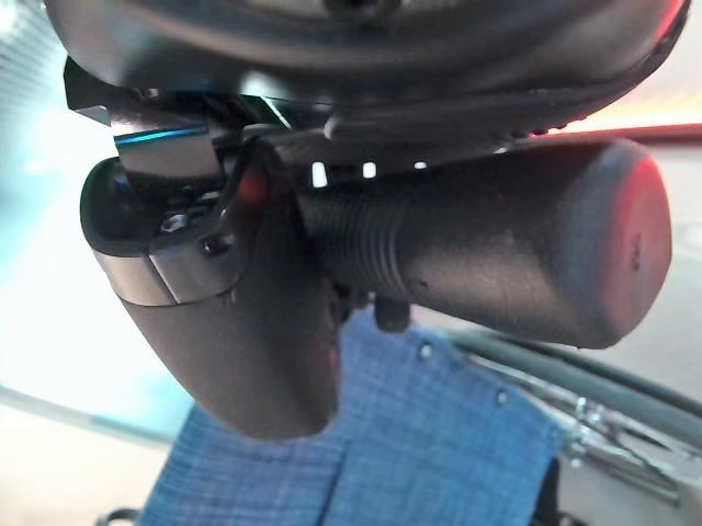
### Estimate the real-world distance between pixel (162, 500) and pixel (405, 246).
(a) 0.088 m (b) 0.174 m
(b) 0.174 m

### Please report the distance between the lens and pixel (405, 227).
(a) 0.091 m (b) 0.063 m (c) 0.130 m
(b) 0.063 m

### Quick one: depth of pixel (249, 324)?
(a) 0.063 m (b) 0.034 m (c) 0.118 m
(a) 0.063 m

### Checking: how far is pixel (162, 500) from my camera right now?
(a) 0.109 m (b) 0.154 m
(b) 0.154 m

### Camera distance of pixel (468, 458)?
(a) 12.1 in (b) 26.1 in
(a) 12.1 in

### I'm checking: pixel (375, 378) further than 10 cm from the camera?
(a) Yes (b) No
(a) Yes

